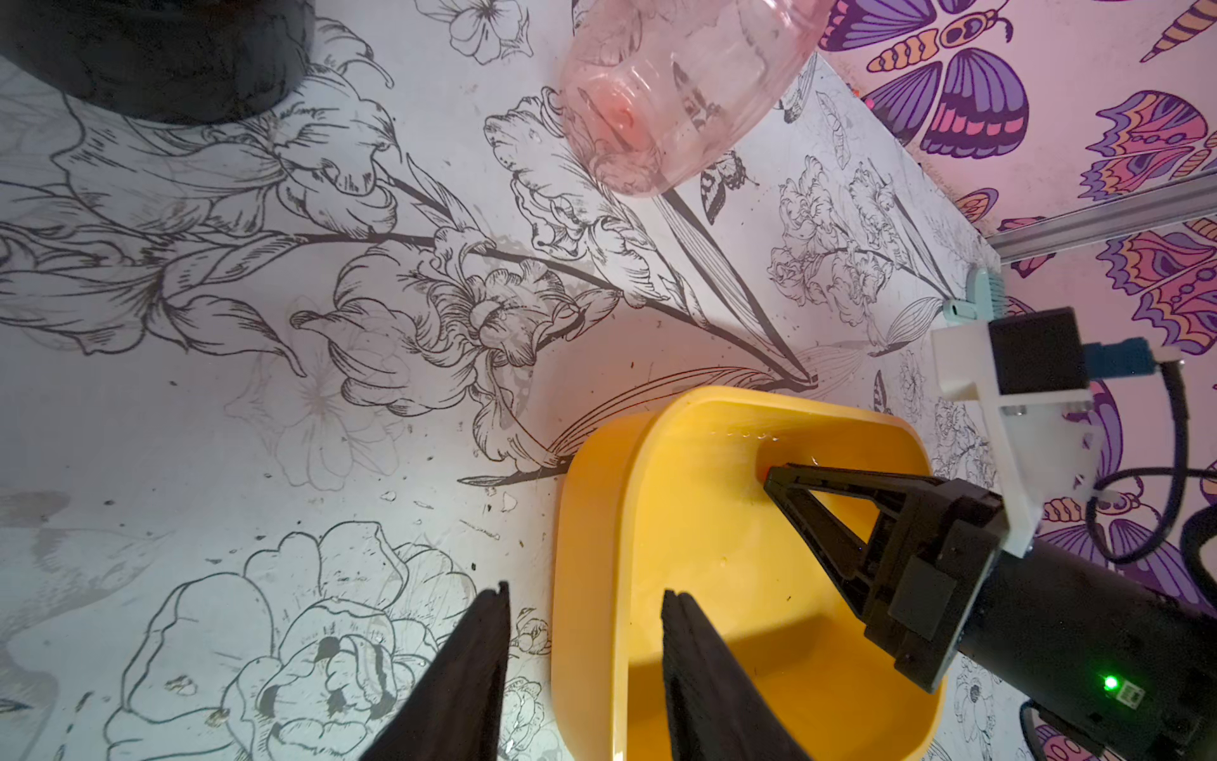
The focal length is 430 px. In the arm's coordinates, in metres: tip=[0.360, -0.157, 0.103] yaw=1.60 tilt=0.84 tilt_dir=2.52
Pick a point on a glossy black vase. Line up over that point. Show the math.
Glossy black vase: at (179, 61)
Going straight down, the gripper lands at: (462, 544)
Gap right in the image: about -0.093 m
Gap up in the image: about 0.134 m
Image right, in the arm's axes = (cos(yaw), sin(yaw)) = (cos(1.60), sin(1.60)) = (-0.029, 1.000)
Image up, in the arm's axes = (-sin(yaw), cos(yaw)) = (-1.000, -0.029)
Move = gap right * image right + gap up * image up = -0.093 * (-0.029, 1.000) + 0.134 * (-1.000, -0.029) = (-0.131, -0.097) m
Goal = tip + move = (0.360, -0.157) + (-0.131, -0.097) = (0.229, -0.254) m
Distance to move = sqrt((-0.131)^2 + (-0.097)^2) = 0.163 m
Lined up before the move (within 0.02 m)? 0.163 >= 0.02, so no
